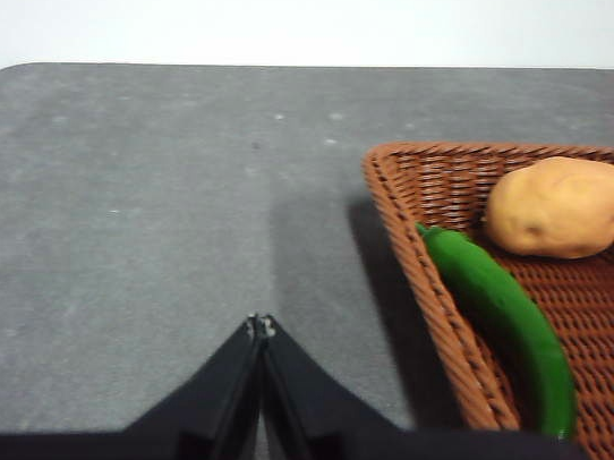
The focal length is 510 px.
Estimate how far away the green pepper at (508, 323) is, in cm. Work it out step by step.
Physical size ≈ 3.0 cm
Edge pixels: (485, 336), (538, 307)
Apparent size = √((538 − 485)² + (336 − 307)²) = 60 px
Depth = focal length × physical size ÷ apparent size = 510 × 3.0 ÷ 60 = 25.5 cm
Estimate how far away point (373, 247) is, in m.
0.37
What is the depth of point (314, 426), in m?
0.08
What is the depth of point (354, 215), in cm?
40.7
